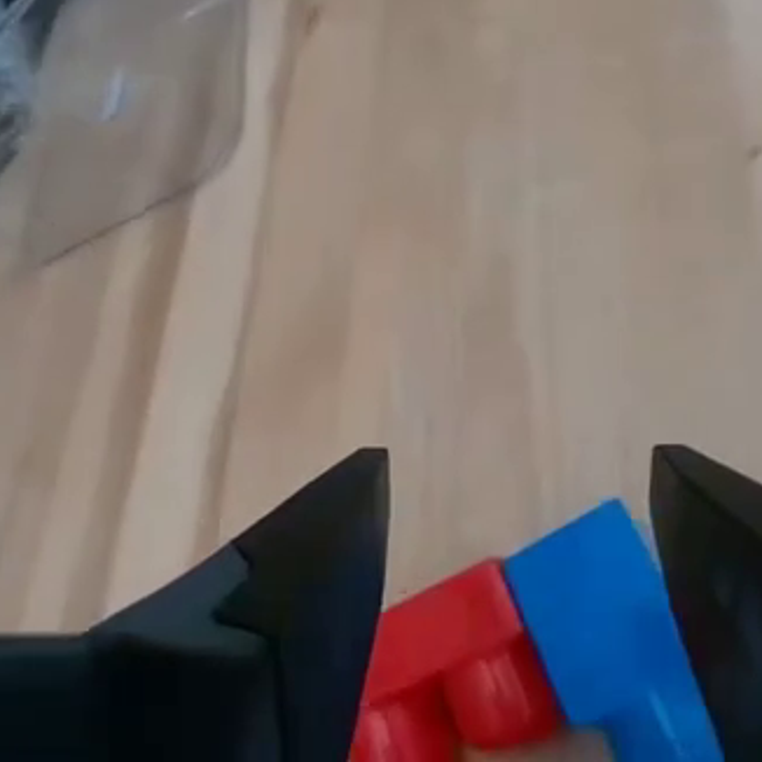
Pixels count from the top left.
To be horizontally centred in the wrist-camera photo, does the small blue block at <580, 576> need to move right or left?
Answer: left
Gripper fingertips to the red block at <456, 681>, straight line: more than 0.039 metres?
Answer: Yes
